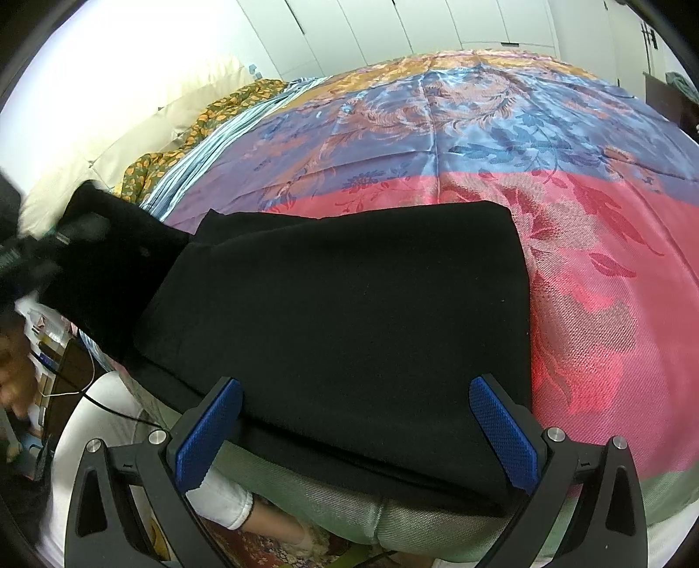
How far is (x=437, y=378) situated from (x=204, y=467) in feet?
0.327

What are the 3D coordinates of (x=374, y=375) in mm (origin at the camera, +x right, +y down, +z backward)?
(10, 34, -120)

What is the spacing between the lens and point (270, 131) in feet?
2.011

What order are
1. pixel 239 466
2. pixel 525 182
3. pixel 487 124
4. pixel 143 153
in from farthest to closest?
pixel 143 153, pixel 487 124, pixel 525 182, pixel 239 466

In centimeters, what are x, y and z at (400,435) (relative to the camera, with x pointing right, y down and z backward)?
(1.9, 5.5, -9.8)

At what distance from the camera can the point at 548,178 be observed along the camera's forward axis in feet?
0.596

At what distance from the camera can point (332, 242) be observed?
0.164 metres

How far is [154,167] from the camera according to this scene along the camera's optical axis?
67.5cm

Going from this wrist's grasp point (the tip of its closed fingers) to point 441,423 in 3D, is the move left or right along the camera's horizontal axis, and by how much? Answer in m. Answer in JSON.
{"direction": "right", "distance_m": 0.035}

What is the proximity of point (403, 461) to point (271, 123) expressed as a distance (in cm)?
91.0

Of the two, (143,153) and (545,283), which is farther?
(143,153)

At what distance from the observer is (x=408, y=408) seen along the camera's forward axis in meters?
0.106

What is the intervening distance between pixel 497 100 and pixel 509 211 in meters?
0.338

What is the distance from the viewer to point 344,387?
0.118 metres

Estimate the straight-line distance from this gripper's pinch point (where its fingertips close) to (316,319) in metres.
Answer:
0.036

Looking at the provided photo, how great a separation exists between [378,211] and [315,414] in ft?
0.406

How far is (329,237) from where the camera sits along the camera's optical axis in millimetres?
165

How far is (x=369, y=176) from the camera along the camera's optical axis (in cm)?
26.9

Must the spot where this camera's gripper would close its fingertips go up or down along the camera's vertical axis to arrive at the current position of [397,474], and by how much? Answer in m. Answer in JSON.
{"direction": "down", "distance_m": 0.034}

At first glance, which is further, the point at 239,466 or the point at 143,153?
the point at 143,153

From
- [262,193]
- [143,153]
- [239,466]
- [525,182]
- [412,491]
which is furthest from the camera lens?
[143,153]

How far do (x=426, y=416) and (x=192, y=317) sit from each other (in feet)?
0.544

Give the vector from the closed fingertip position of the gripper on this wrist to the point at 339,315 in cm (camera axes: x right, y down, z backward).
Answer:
(-0.8, -2.8, -1.3)

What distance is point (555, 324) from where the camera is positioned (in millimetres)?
116

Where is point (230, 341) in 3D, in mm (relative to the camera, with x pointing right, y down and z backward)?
(-74, 25, -150)

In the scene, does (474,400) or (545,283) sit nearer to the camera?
(474,400)

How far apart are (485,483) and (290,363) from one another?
0.348ft
